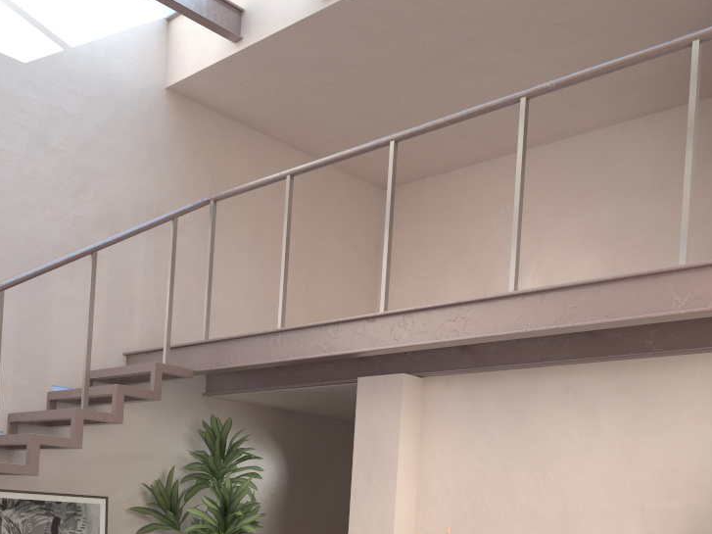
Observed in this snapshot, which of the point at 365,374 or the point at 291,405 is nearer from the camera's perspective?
the point at 365,374

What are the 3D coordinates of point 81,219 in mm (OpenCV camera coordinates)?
(-1907, -284, 6761)

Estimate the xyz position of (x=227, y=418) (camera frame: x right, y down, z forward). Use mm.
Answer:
(-1052, 1205, 7292)

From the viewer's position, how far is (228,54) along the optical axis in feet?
22.7

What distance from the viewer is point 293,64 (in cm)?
691

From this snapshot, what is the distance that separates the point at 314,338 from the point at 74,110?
2.72 m

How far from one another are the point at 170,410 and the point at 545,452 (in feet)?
10.8

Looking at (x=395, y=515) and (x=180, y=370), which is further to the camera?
(x=180, y=370)

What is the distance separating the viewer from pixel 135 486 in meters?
6.61

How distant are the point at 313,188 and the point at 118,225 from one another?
1995 mm

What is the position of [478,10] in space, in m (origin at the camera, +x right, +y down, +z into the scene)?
(0.76, -1.50, 6.04)

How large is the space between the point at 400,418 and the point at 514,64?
8.71ft

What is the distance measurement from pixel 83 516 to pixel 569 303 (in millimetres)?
3887

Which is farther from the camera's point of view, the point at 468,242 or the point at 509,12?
the point at 468,242

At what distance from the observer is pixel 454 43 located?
253 inches

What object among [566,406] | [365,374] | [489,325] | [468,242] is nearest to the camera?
[489,325]

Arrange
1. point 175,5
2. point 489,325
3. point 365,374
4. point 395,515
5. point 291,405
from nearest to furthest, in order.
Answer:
1. point 489,325
2. point 395,515
3. point 365,374
4. point 175,5
5. point 291,405

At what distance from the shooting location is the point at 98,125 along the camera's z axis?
7.01 metres

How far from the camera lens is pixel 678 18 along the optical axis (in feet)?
19.3

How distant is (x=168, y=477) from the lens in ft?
21.7

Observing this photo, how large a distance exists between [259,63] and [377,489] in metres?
3.21

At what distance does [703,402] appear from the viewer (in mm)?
4193

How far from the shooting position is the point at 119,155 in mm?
7080
